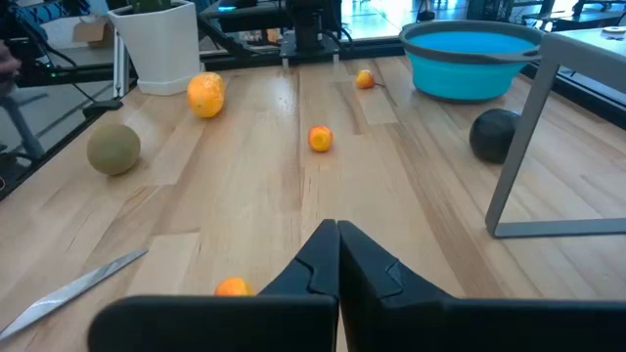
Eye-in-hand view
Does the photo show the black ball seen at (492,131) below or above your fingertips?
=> above
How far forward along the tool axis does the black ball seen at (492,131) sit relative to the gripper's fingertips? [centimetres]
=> 22.5 cm
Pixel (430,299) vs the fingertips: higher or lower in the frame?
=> lower
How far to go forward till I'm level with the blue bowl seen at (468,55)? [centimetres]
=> 32.7 cm
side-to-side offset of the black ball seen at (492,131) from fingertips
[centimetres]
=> 17.6 cm to the right
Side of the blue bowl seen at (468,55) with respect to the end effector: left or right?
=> right
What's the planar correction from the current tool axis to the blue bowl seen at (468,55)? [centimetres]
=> 18.6 cm to the right / 6.1 cm up
